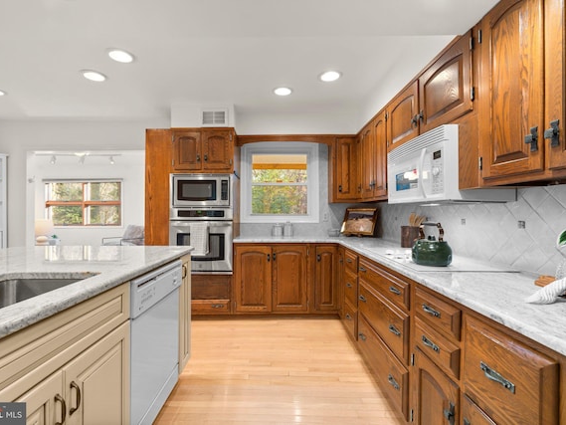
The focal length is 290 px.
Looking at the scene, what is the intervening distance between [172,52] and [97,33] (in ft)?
2.52

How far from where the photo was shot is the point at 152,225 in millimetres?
3287

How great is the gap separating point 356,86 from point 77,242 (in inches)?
297

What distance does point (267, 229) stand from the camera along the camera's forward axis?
3.92 meters

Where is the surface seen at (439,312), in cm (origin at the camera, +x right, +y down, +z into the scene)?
(63, 40, 121)

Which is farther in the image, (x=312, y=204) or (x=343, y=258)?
(x=312, y=204)

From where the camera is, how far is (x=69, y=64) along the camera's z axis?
243cm

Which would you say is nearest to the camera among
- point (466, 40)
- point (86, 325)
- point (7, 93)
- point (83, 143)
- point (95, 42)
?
point (86, 325)

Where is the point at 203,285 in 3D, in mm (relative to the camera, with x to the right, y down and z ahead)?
(-892, 811, 3267)

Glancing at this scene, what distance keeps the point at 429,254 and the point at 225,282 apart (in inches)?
89.5

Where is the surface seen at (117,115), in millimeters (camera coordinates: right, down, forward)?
(-2116, -1235, 3713)

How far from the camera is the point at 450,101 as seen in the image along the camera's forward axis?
1.64 meters

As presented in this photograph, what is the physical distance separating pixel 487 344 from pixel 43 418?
1311 mm

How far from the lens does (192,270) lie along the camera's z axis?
3235 millimetres

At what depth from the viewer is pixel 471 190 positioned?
1.57m

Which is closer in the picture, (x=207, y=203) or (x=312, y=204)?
(x=207, y=203)

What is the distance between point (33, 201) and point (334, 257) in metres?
4.11

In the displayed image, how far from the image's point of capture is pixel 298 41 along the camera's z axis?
2150 millimetres

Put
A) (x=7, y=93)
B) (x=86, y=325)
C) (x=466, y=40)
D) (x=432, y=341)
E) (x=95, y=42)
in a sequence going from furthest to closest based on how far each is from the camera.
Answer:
(x=7, y=93), (x=95, y=42), (x=466, y=40), (x=432, y=341), (x=86, y=325)

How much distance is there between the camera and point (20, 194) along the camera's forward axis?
391 centimetres

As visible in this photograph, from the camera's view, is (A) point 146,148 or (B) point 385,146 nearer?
(B) point 385,146

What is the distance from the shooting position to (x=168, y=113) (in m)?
3.70

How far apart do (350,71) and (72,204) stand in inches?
299
